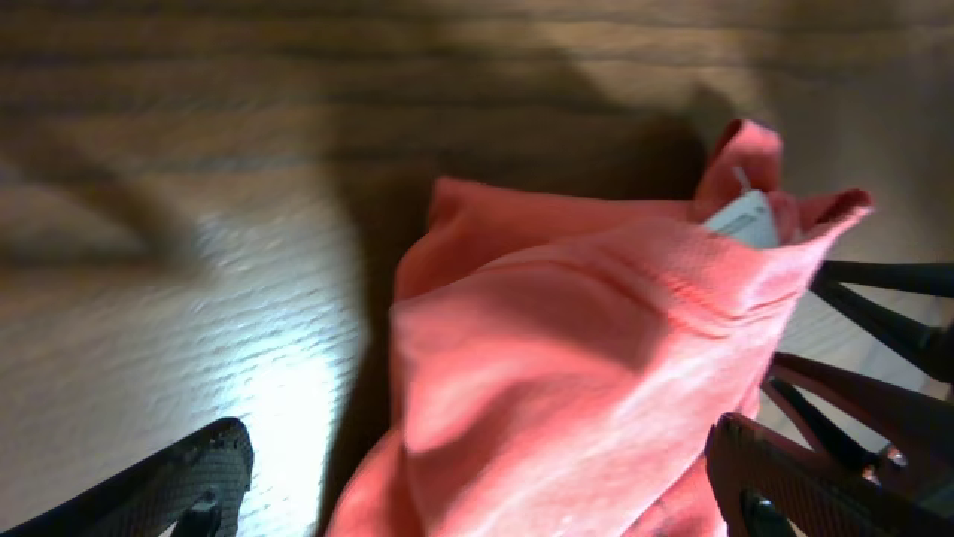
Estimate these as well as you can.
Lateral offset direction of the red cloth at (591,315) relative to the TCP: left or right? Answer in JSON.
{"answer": "right"}
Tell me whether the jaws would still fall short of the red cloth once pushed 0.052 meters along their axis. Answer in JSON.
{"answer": false}
